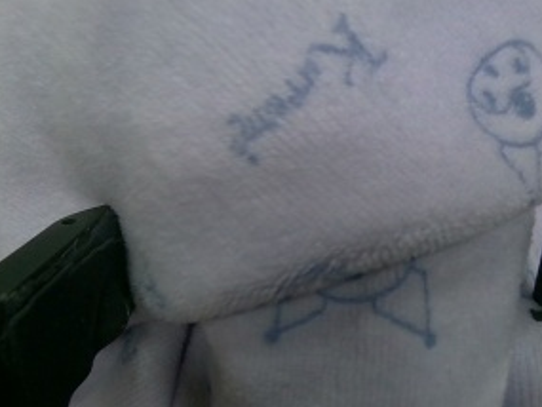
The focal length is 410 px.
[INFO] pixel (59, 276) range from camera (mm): 65
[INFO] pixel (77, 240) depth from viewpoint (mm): 72
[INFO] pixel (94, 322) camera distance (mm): 74
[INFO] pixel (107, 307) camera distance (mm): 78
